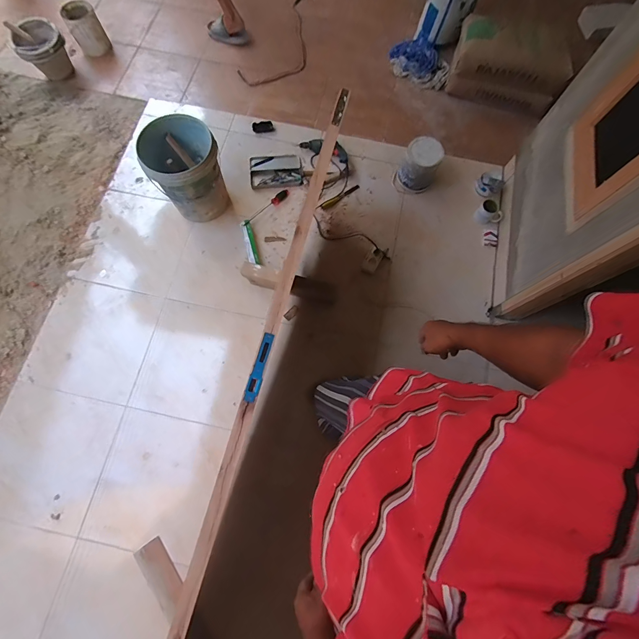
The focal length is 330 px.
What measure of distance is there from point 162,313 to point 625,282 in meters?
1.823

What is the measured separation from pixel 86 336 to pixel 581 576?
5.810 feet

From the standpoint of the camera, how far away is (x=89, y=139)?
5.721ft

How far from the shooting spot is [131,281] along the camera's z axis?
5.097 ft

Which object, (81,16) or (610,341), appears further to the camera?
(81,16)

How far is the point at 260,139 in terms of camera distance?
5.951 feet

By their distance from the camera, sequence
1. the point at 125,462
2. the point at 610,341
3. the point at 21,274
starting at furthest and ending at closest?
the point at 21,274 > the point at 125,462 > the point at 610,341

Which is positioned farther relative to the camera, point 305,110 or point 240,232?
point 305,110

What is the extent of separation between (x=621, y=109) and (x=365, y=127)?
1.158 metres

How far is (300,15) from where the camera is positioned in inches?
81.74

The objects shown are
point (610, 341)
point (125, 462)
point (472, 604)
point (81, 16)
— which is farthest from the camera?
point (81, 16)

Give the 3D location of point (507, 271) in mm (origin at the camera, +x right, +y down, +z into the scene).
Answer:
(870, -221, 1549)

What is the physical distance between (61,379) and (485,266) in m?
1.990

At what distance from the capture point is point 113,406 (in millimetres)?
1393

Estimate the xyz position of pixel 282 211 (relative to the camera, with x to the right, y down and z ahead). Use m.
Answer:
(-0.190, -0.550, 1.709)

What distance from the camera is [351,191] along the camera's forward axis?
173.1cm

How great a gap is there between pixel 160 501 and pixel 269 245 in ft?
3.893

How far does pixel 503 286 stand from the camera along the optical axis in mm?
1540

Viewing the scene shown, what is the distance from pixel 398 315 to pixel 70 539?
1613 mm

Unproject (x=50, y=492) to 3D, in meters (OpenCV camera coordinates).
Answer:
(-1.066, 0.684, 1.322)

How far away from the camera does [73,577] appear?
49.95 inches

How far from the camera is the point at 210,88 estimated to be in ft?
6.733
